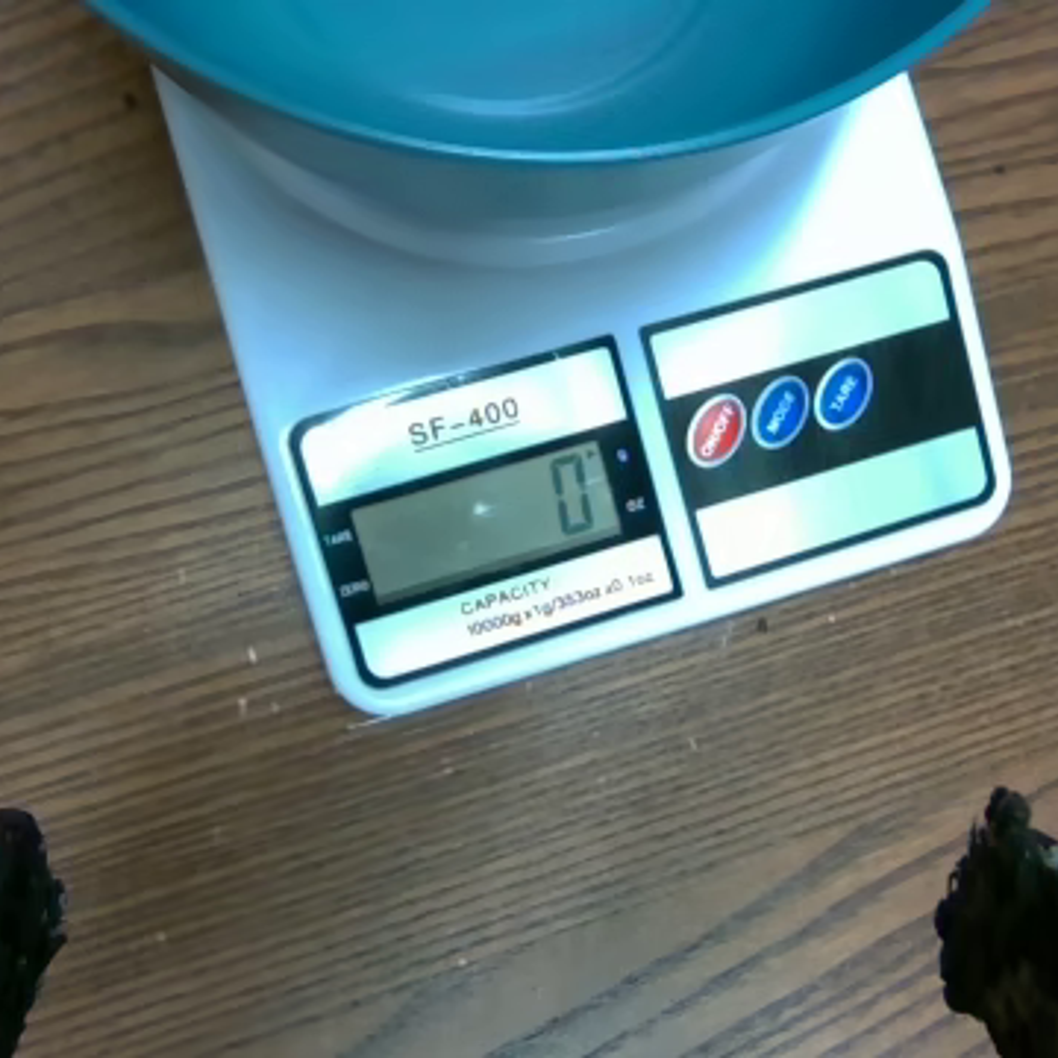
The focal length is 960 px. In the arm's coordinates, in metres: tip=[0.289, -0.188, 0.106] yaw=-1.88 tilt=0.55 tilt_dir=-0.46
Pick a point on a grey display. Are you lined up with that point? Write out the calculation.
Grey display: pixel (530, 509)
Where the gripper would land: (467, 728)
Gap right in the image ≈ 0.010 m
Gap up in the image ≈ 0.046 m
Image right, in the arm's axes = (cos(yaw), sin(yaw)) = (cos(-1.88), sin(-1.88)) = (-0.304, -0.953)
Image up, in the arm's axes = (-sin(yaw), cos(yaw)) = (0.953, -0.304)
Move = gap right × image right + gap up × image up = 0.010 × (-0.304, -0.953) + 0.046 × (0.953, -0.304) = (0.041, -0.024) m
Goal = tip + move = (0.289, -0.188) + (0.041, -0.024) = (0.330, -0.212) m
Distance to move = √(0.041² + (-0.024)²) = 0.048 m
Lined up (within 0.02 m)? 0.048 ≥ 0.02, so no
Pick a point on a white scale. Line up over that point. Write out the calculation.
White scale: pixel (601, 445)
Where the gripper would land: (467, 728)
Gap right in the image ≈ 0.025 m
Gap up in the image ≈ 0.059 m
Image right, in the arm's axes = (cos(yaw), sin(yaw)) = (cos(-1.88), sin(-1.88)) = (-0.304, -0.953)
Image up, in the arm's axes = (-sin(yaw), cos(yaw)) = (0.953, -0.304)
Move = gap right × image right + gap up × image up = 0.025 × (-0.304, -0.953) + 0.059 × (0.953, -0.304) = (0.049, -0.042) m
Goal = tip + move = (0.289, -0.188) + (0.049, -0.042) = (0.338, -0.230) m
Distance to move = √(0.049² + (-0.042)²) = 0.065 m
Already lined up (within 0.02 m)? 0.065 ≥ 0.02, so no
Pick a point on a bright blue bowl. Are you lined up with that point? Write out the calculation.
Bright blue bowl: pixel (568, 83)
Where the gripper would land: (467, 728)
Gap right in the image ≈ 0.017 m
Gap up in the image ≈ 0.132 m
Image right, in the arm's axes = (cos(yaw), sin(yaw)) = (cos(-1.88), sin(-1.88)) = (-0.304, -0.953)
Image up, in the arm's axes = (-sin(yaw), cos(yaw)) = (0.953, -0.304)
Move = gap right × image right + gap up × image up = 0.017 × (-0.304, -0.953) + 0.132 × (0.953, -0.304) = (0.121, -0.056) m
Goal = tip + move = (0.289, -0.188) + (0.121, -0.056) = (0.410, -0.244) m
Distance to move = √(0.121² + (-0.056)²) = 0.133 m
Lined up (within 0.02 m)? 0.133 ≥ 0.02, so no
